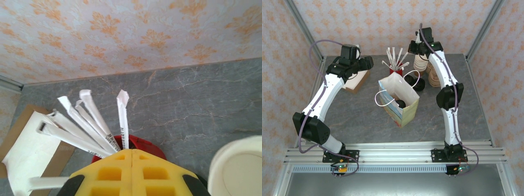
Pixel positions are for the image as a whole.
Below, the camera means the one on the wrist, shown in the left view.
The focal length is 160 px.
Please determine how far apart the spot at pixel (138, 119) and the red cup at pixel (147, 143) are. Approximately 106 millimetres
How far away does the spot at pixel (192, 46) sit from the point where this was shot? Approximately 299 millimetres
Please tell me the depth of the red cup at pixel (147, 143) as seen from the camera. Approximately 265 millimetres
Could you estimate how much farther the spot at pixel (138, 119) is from the camera than the spot at pixel (93, 152)? Approximately 134 millimetres
